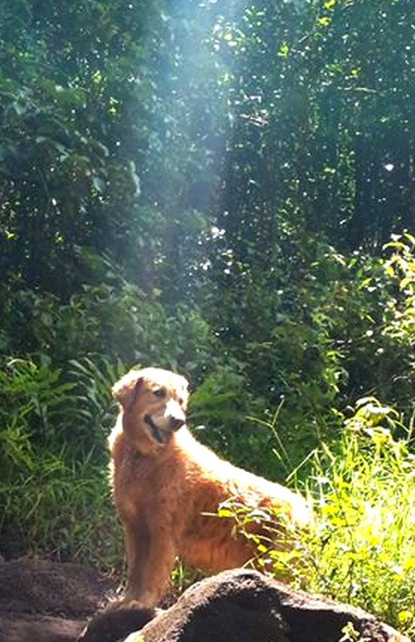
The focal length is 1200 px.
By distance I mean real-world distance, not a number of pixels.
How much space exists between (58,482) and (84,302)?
5.85ft

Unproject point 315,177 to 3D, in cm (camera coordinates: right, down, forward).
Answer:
(129, -172, 1426)

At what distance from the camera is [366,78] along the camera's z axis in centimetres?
1491

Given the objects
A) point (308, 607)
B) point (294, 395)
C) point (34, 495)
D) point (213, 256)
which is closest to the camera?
point (308, 607)

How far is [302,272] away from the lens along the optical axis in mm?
10913

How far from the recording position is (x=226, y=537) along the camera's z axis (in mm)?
5601

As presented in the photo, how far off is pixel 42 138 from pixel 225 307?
215cm

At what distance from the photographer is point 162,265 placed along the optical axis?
31.3 ft

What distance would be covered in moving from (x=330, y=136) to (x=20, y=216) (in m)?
6.40

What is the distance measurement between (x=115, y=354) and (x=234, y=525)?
274 cm

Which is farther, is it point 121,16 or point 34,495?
point 121,16

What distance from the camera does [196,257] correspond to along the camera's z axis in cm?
1005

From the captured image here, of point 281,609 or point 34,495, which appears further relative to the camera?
point 34,495

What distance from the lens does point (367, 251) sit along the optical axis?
48.1 ft

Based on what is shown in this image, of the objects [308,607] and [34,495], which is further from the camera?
[34,495]

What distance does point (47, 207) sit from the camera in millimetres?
8842

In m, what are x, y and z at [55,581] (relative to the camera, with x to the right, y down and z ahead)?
(-0.77, 1.32, 6.13)

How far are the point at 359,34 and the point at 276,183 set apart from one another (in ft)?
10.6

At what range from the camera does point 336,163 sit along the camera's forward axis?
587 inches

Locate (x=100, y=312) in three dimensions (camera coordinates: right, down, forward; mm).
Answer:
(-725, -56, 8105)

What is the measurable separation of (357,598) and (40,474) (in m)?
3.08

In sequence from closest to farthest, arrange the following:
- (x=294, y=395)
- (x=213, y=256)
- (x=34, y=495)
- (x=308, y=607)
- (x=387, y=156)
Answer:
(x=308, y=607) → (x=34, y=495) → (x=294, y=395) → (x=213, y=256) → (x=387, y=156)

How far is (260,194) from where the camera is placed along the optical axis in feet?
40.2
